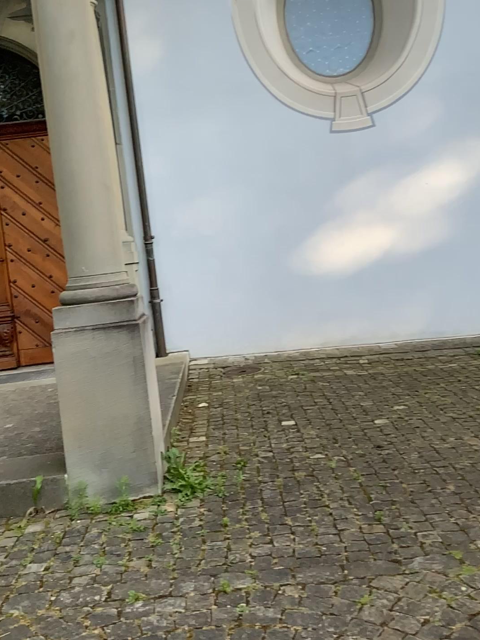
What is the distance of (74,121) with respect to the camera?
129 inches

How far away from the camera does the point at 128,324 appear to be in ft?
11.0

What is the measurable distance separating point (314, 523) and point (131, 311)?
4.12ft

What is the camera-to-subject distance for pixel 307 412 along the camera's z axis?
4.72m

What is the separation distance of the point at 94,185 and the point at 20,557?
64.4 inches

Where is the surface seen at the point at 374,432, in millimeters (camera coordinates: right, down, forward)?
(758, 630, 4105)

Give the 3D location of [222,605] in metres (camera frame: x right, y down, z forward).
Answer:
(-0.06, 0.91, 2.37)

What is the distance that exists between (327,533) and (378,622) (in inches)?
24.5

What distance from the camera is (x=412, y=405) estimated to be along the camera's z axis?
466 centimetres

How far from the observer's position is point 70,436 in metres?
3.34

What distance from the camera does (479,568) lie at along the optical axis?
248cm

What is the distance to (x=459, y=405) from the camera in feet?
15.0

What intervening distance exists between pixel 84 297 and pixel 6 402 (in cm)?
165

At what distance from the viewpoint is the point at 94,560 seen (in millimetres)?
2764

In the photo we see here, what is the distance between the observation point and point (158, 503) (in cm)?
325

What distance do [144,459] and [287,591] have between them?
121cm

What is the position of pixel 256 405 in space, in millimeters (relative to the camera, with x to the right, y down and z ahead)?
(114, 589, 5015)
